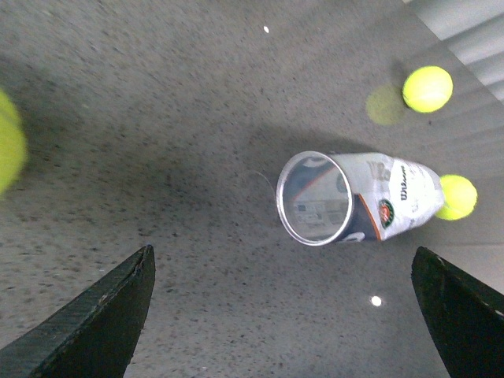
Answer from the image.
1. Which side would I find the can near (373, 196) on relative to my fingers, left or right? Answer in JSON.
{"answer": "right"}
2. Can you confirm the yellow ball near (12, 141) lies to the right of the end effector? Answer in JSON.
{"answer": false}
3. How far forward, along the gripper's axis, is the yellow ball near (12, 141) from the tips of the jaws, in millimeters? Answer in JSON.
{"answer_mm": 48}
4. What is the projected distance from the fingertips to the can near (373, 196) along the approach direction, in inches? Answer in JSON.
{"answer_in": 6}
